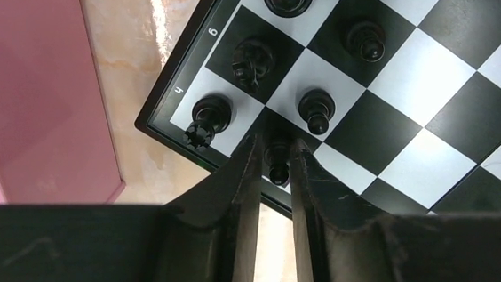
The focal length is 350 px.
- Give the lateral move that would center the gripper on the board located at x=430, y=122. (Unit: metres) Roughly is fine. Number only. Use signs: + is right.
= 0.07
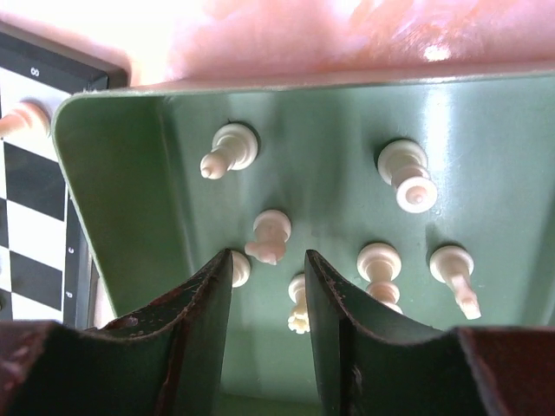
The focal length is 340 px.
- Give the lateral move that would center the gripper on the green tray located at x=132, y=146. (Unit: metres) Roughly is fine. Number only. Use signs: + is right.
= -0.05
